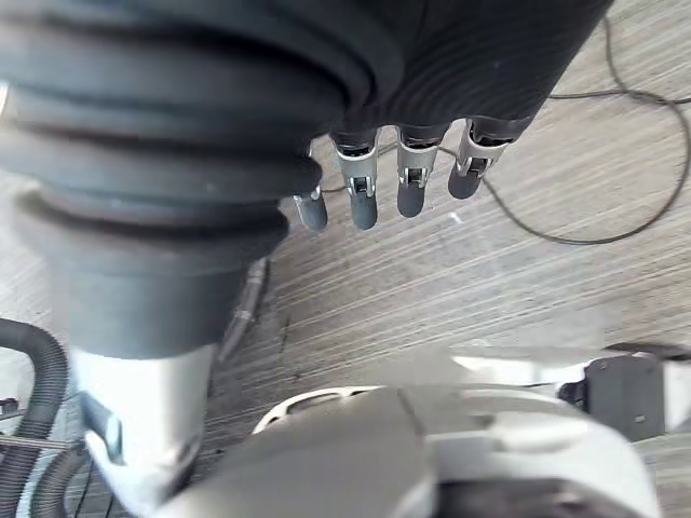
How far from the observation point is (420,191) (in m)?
0.17

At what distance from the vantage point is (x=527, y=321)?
58.9 centimetres

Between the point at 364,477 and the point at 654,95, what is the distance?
2.790 feet

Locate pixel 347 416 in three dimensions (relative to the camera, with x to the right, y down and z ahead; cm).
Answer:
(0.3, 4.8, 10.9)

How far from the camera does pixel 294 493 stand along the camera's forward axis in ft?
0.28

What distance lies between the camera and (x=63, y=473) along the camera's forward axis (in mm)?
608

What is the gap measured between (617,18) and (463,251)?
573 millimetres

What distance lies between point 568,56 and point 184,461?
0.449 ft

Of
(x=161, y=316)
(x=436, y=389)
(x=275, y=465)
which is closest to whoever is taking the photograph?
(x=161, y=316)

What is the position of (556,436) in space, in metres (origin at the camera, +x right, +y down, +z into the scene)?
(0.076, 0.057, 0.114)

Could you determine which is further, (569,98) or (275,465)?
(569,98)

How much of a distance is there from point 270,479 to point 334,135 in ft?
0.43

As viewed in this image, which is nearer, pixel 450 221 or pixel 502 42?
pixel 502 42

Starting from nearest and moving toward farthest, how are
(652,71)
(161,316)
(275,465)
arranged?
(161,316) < (275,465) < (652,71)

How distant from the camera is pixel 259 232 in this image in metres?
0.06

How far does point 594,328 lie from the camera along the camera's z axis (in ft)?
1.79

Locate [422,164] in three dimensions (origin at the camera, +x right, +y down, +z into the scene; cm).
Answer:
(4.0, -5.0, 15.2)

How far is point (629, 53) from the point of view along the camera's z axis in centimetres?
62.2

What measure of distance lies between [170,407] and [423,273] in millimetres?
651

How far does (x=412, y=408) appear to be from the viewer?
115 millimetres

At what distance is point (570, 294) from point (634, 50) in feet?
1.66

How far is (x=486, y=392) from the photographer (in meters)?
0.14

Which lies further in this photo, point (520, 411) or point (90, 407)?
point (520, 411)
